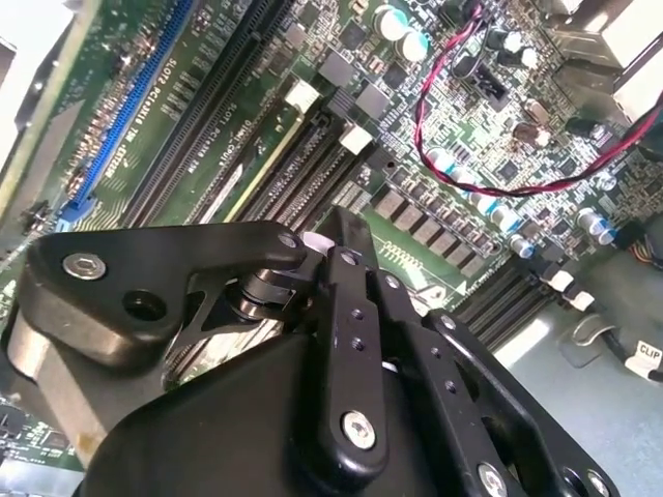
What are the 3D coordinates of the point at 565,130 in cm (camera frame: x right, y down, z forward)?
(8.9, -4.4, 15.4)

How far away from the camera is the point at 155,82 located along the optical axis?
122 millimetres

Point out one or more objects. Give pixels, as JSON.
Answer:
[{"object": "red-and-black wire", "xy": [519, 192]}]

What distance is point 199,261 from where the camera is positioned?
0.279ft

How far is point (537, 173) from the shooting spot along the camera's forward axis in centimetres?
16.2

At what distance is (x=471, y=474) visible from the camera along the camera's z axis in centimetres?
6.2

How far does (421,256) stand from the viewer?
6.86 inches

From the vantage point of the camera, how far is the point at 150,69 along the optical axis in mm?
110

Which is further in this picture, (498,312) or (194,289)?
(498,312)

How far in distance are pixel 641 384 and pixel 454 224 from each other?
0.10 m

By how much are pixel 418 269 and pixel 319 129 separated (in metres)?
0.08

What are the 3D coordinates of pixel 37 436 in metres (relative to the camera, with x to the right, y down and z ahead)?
(-0.139, 0.090, 0.192)

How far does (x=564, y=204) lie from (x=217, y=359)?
0.545ft

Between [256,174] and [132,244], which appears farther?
[256,174]

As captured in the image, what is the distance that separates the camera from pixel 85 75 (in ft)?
0.21

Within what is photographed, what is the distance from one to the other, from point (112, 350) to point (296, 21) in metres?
0.10

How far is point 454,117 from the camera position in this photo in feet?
0.47

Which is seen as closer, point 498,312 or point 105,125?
point 105,125
